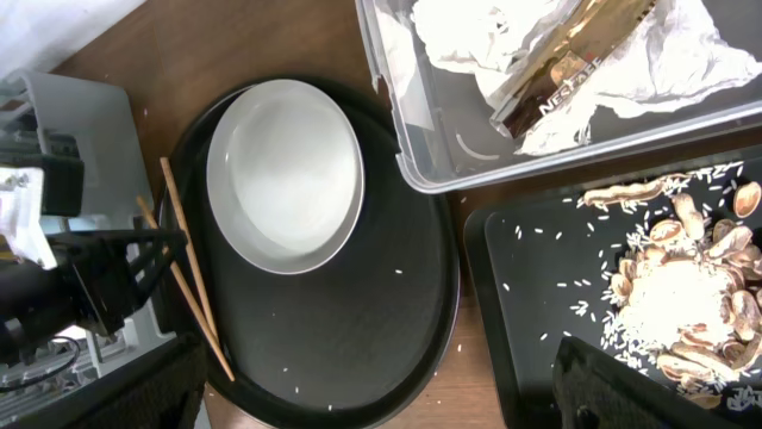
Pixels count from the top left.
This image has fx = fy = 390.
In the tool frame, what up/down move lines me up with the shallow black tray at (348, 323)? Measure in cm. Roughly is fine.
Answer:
18 cm down.
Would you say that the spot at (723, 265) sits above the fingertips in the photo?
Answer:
Yes.
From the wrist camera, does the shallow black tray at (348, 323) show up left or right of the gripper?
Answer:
Left.
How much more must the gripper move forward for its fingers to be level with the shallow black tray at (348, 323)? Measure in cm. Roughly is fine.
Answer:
23 cm.
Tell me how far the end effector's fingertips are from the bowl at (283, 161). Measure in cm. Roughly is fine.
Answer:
32 cm.
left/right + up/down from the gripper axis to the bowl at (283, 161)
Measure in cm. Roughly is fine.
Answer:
10 cm left, 4 cm down.
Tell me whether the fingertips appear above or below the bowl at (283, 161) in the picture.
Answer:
Below.
